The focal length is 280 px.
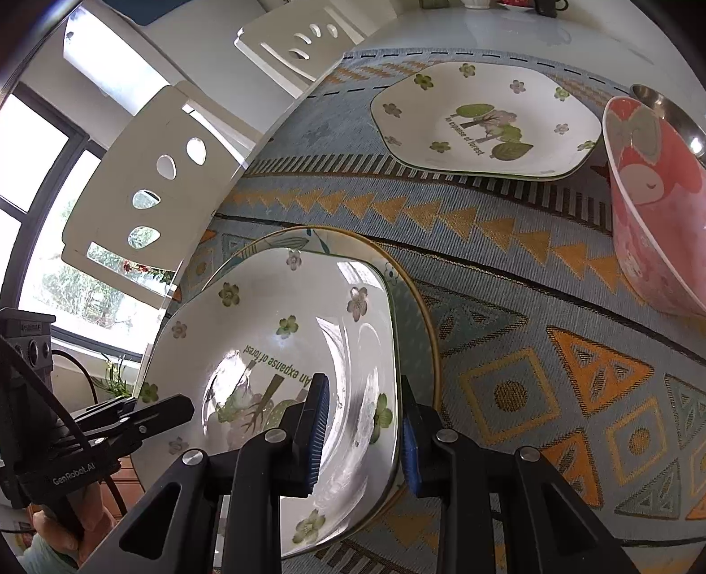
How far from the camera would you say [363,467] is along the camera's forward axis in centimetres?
8.9

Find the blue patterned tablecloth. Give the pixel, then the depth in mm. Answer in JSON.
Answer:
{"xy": [509, 272], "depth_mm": 145}

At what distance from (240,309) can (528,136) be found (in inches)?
10.26

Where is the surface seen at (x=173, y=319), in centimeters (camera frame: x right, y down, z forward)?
(-13.6, 2.2, 17.7)

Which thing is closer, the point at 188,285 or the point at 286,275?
the point at 286,275

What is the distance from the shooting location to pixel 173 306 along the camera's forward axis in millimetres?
262

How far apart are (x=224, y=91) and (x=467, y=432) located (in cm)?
68.2

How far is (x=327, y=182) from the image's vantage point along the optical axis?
0.235 meters

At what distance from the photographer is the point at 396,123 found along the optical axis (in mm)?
203

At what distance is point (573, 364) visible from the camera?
0.111 metres

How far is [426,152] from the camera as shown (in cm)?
18.9

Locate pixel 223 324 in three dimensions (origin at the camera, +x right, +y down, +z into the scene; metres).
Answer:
(-0.092, 0.025, 0.181)

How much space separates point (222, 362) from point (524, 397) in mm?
191

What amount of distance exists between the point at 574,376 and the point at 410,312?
101 mm

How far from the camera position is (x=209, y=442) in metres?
0.152

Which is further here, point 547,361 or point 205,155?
point 205,155

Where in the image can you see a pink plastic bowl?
(657,209)

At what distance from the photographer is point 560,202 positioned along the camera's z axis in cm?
14.6

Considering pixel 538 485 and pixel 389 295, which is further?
pixel 389 295

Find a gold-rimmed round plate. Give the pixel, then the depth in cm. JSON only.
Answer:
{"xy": [419, 317], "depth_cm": 12.3}

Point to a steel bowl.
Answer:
(670, 115)
